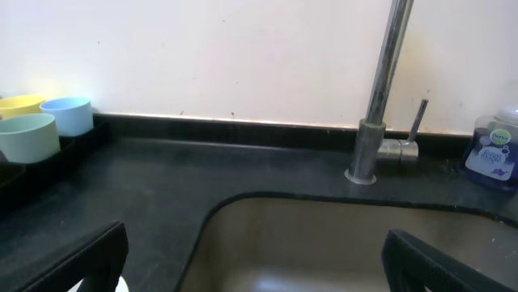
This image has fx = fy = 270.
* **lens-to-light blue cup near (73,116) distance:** 43.9 centimeters
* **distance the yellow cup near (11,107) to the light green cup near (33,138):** 15.5 centimeters
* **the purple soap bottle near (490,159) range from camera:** 40.1 centimeters
